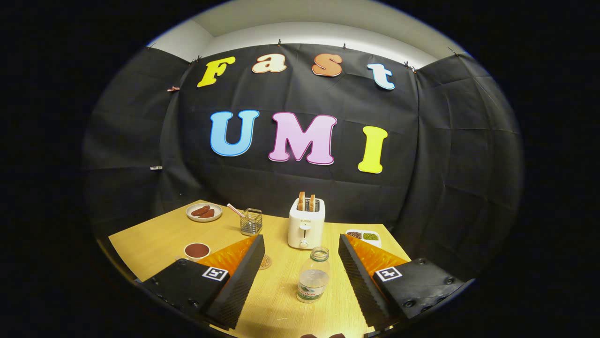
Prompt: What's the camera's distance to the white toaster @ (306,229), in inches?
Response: The camera is 18.5 inches from the white toaster @ (306,229).

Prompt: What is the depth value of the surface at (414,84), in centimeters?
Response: It's about 72.1 centimeters away.

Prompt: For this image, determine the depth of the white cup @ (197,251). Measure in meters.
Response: 0.298 meters or so.

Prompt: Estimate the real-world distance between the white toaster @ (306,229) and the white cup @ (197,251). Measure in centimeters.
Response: That's roughly 35.4 centimeters.

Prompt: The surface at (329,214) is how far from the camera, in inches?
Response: That's 33.4 inches.

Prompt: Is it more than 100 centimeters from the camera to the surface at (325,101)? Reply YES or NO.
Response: NO

